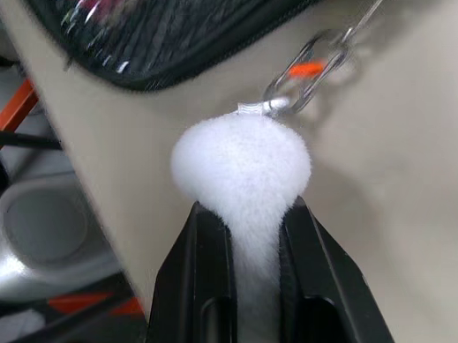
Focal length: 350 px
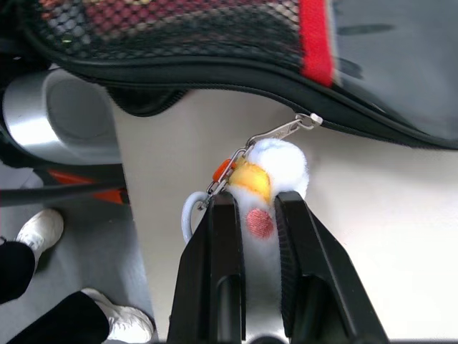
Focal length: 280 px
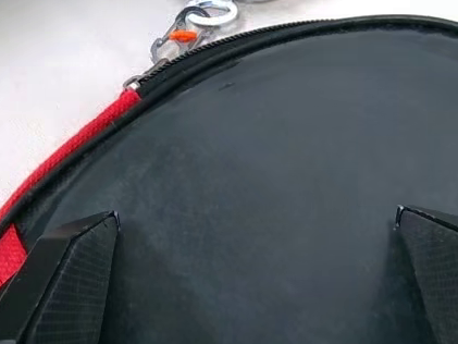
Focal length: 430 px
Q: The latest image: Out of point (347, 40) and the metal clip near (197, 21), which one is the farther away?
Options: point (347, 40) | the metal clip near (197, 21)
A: the metal clip near (197, 21)
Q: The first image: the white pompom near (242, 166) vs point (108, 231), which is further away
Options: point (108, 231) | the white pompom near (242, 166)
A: point (108, 231)
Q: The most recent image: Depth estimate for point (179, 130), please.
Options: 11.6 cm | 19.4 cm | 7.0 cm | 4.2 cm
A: 11.6 cm
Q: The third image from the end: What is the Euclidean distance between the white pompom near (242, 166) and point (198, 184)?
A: 1.1 cm
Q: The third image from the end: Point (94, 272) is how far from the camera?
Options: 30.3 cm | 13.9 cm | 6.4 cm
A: 30.3 cm
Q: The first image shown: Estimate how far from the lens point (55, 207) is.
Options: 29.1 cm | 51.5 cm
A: 29.1 cm
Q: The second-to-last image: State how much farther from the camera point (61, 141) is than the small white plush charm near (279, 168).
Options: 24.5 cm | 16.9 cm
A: 16.9 cm
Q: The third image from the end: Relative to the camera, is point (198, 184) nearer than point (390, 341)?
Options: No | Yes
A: No
